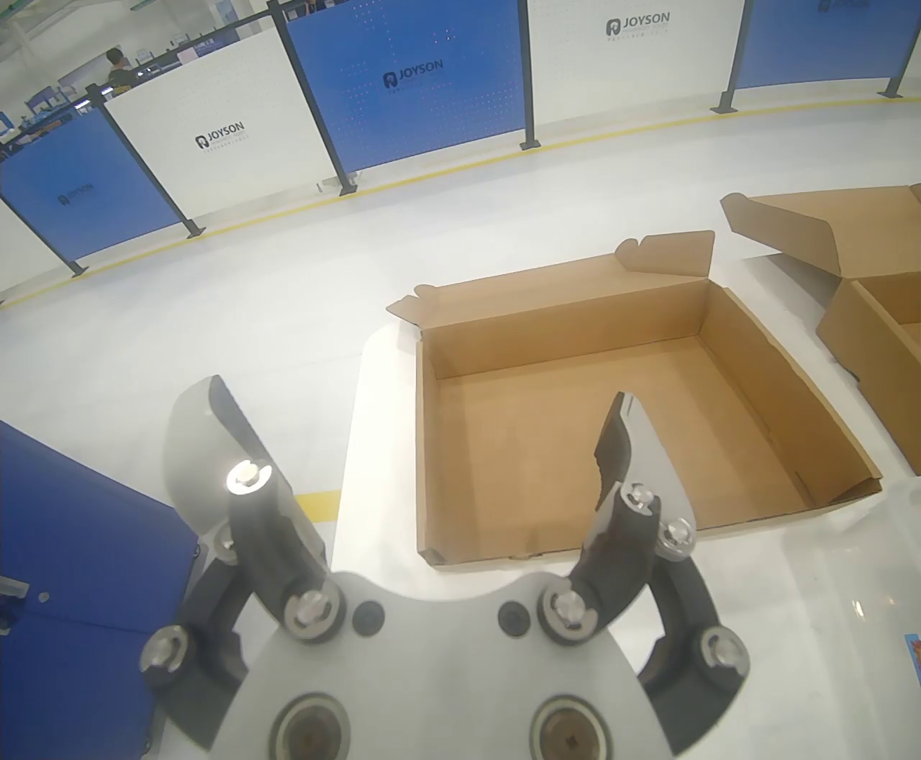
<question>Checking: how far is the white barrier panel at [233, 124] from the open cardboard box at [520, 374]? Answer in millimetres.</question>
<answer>3360 mm</answer>
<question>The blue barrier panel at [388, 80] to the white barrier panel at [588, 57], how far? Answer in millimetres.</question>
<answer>1415 mm</answer>
